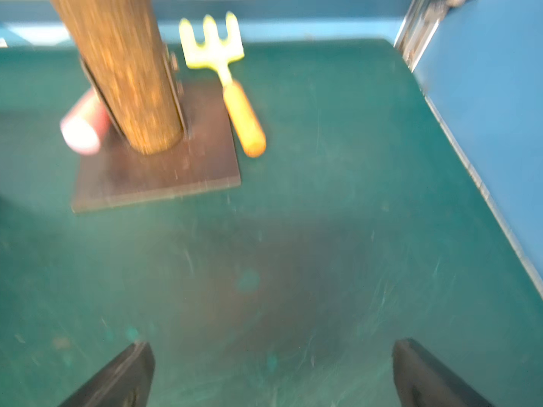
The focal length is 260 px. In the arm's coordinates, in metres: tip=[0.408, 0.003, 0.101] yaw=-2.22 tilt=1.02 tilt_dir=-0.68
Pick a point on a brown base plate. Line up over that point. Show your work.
Brown base plate: pixel (156, 173)
Spot straight below the gripper: (259, 375)
Gap right in the image ≈ -0.102 m
Gap up in the image ≈ 0.152 m
Image right, in the arm's axes = (cos(yaw), sin(yaw)) = (cos(-2.22), sin(-2.22)) = (-0.605, -0.797)
Image up, in the arm's axes = (-sin(yaw), cos(yaw)) = (0.797, -0.605)
Move = gap right × image right + gap up × image up = -0.102 × (-0.605, -0.797) + 0.152 × (0.797, -0.605) = (0.183, -0.011) m
Target = tip + move = (0.408, 0.003) + (0.183, -0.011) = (0.591, -0.008) m
Length of the move = √(0.183² + (-0.011)²) = 0.183 m
Already lined up (within 0.02 m)? 0.183 ≥ 0.02, so no
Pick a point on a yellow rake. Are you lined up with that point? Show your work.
Yellow rake: pixel (231, 89)
Spot straight below the gripper: (259, 375)
Gap right in the image ≈ -0.039 m
Gap up in the image ≈ 0.254 m
Image right, in the arm's axes = (cos(yaw), sin(yaw)) = (cos(-2.22), sin(-2.22)) = (-0.605, -0.797)
Image up, in the arm's axes = (-sin(yaw), cos(yaw)) = (0.797, -0.605)
Move = gap right × image right + gap up × image up = -0.039 × (-0.605, -0.797) + 0.254 × (0.797, -0.605) = (0.226, -0.123) m
Target = tip + move = (0.408, 0.003) + (0.226, -0.123) = (0.634, -0.120) m
Length of the move = √(0.226² + (-0.123)²) = 0.257 m
Lined up (within 0.02 m)? 0.257 ≥ 0.02, so no
